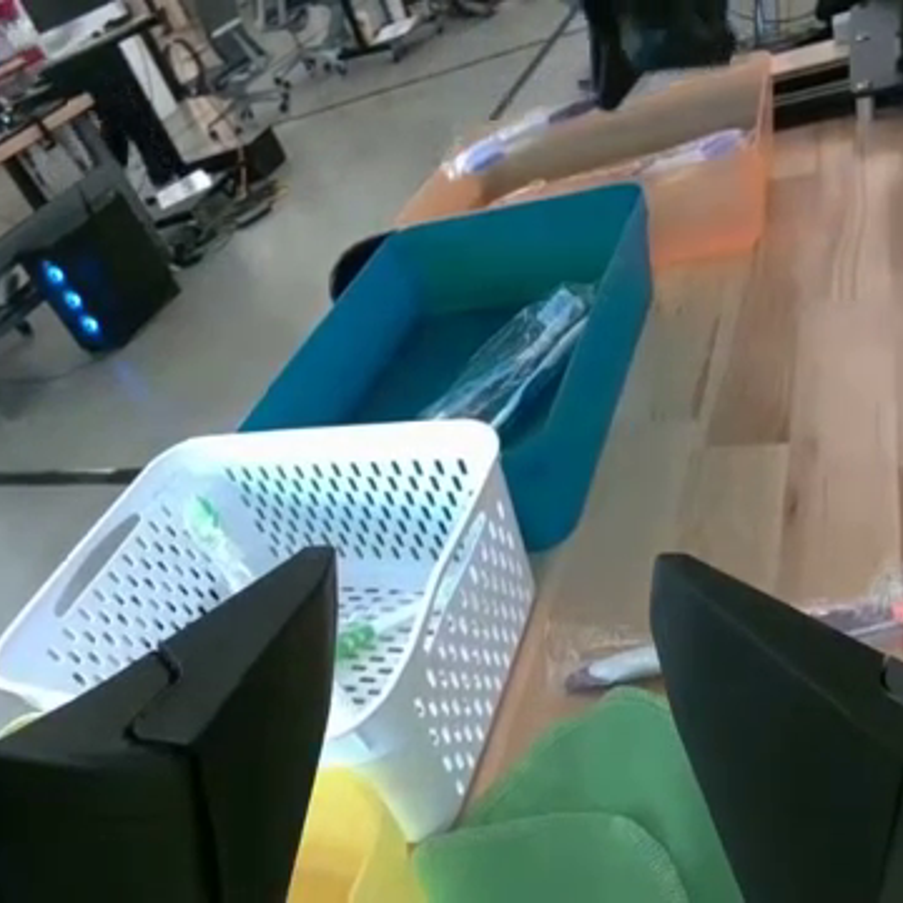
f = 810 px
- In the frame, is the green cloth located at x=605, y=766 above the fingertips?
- no
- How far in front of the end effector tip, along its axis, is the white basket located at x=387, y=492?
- 24.9 centimeters
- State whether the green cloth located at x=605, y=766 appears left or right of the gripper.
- right
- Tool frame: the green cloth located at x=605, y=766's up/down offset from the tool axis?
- 14.3 centimeters down
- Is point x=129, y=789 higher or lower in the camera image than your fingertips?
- lower
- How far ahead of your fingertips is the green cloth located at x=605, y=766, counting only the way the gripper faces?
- 13.4 centimeters
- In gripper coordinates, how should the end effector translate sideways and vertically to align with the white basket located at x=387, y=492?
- 3.2 centimeters left, 8.7 centimeters down
